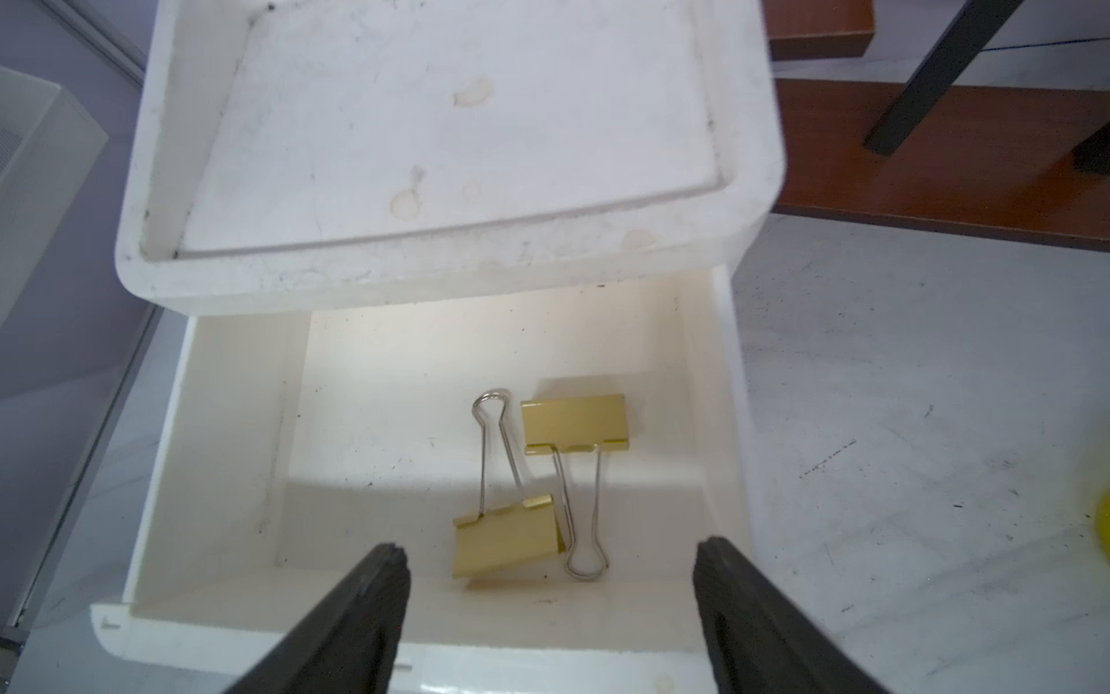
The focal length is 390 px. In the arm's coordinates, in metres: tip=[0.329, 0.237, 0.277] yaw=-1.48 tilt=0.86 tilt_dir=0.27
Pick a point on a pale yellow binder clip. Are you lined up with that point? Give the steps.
Pale yellow binder clip: at (506, 536)
Where the gripper would land if lowered straight down: (591, 534)
Offset right in the picture ≈ -0.039 m
Offset up in the picture ≈ -0.001 m
Picture right, in the arm's axes = (cos(yaw), sin(yaw)) = (cos(-1.48), sin(-1.48)) = (0.091, -0.996)
Picture up, in the arm's axes = (-sin(yaw), cos(yaw)) = (0.996, 0.091)
Move = offset right · picture right + offset up · picture up = -0.039 · (0.091, -0.996) + (-0.001) · (0.996, 0.091) = (-0.005, 0.039) m
Target = tip + move = (0.329, 0.237) + (-0.005, 0.039) = (0.324, 0.276) m
Distance to move = √((-0.005)² + 0.039²) = 0.039 m
Lined up (within 0.02 m)? 0.039 ≥ 0.02, so no
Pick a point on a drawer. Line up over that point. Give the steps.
Drawer: at (318, 451)
Where the gripper would land if lowered straight down: (591, 534)
Offset right in the picture ≈ -0.155 m
Offset up in the picture ≈ 0.037 m
Picture right, in the arm's axes = (cos(yaw), sin(yaw)) = (cos(-1.48), sin(-1.48)) = (0.091, -0.996)
Picture up, in the arm's axes = (-sin(yaw), cos(yaw)) = (0.996, 0.091)
Move = offset right · picture right + offset up · picture up = -0.155 · (0.091, -0.996) + 0.037 · (0.996, 0.091) = (0.023, 0.158) m
Target = tip + move = (0.329, 0.237) + (0.023, 0.158) = (0.352, 0.395) m
Distance to move = √(0.023² + 0.158²) = 0.160 m
Lined up already (within 0.02 m)? 0.160 ≥ 0.02, so no
